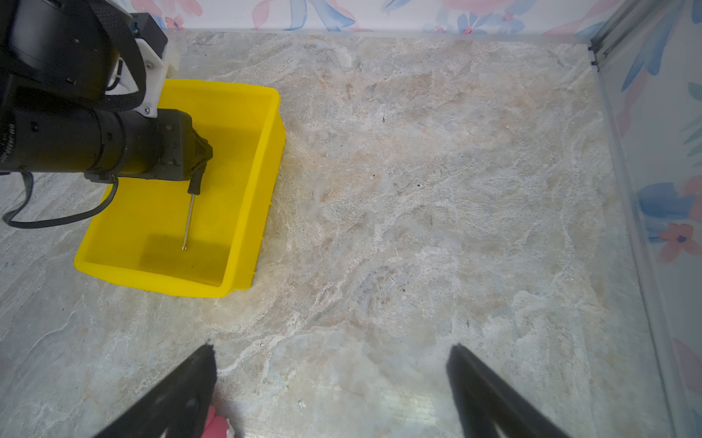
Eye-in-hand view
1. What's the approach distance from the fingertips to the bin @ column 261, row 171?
Around 219 millimetres forward.
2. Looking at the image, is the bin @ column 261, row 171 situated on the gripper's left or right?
The answer is left.
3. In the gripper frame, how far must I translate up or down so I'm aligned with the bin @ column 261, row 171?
Nudge it 4 millimetres up.
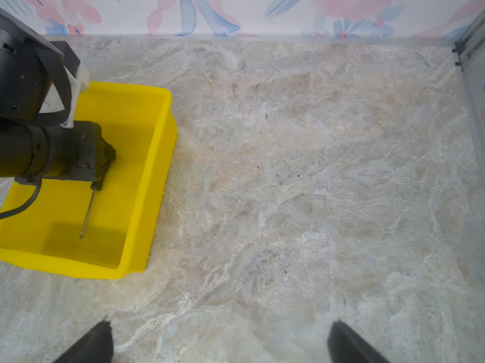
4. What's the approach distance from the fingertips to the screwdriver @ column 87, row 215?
Around 242 millimetres forward.
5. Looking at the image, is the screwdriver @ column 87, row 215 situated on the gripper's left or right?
The answer is left.
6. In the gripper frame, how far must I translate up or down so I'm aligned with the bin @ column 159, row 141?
Nudge it 20 millimetres up.
